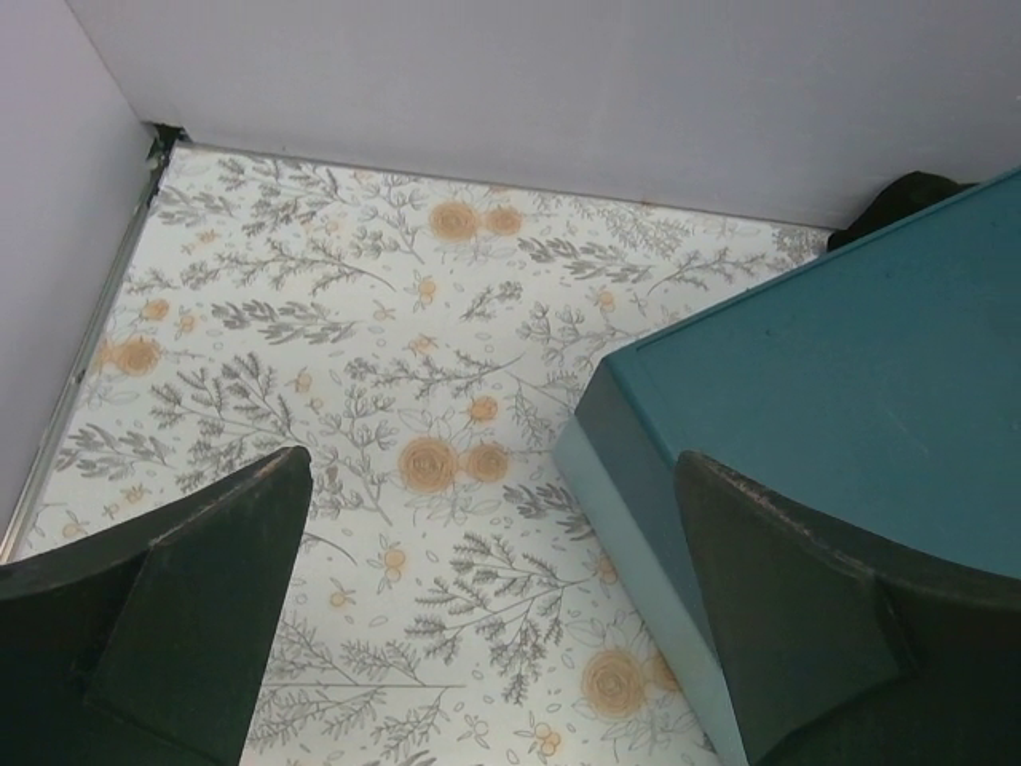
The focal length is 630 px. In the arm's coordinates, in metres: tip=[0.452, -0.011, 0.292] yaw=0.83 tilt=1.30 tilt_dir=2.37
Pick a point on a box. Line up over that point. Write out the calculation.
Box: at (830, 401)
Where the gripper would land: (453, 590)
Gap right in the picture ≈ 0.168 m
Gap up in the picture ≈ 0.070 m
Picture right, in the arm's axes = (cos(yaw), sin(yaw)) = (cos(0.83), sin(0.83)) = (0.675, 0.738)
Picture up, in the arm's axes = (-sin(yaw), cos(yaw)) = (-0.738, 0.675)
Move = gap right × picture right + gap up × picture up = 0.168 × (0.675, 0.738) + 0.070 × (-0.738, 0.675) = (0.062, 0.171) m
New position = tip + move = (0.452, -0.011) + (0.062, 0.171) = (0.514, 0.160) m
Distance to move = √(0.062² + 0.171²) = 0.182 m
Lined up before moving (within 0.02 m)? 0.182 ≥ 0.02, so no
